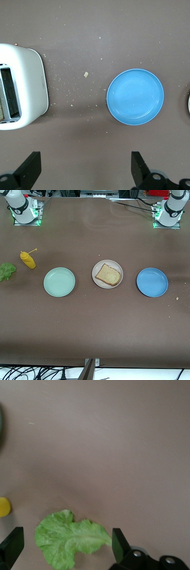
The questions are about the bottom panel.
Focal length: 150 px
1. Would moving the gripper 6 centimeters in its pointing direction leave it still before the leaf seen at (71, 538)? Yes or no?
Yes.
2. What's the end-effector-frame vertical offset between the gripper's line and the leaf seen at (71, 538)? No need to be exact.
8 centimeters down.
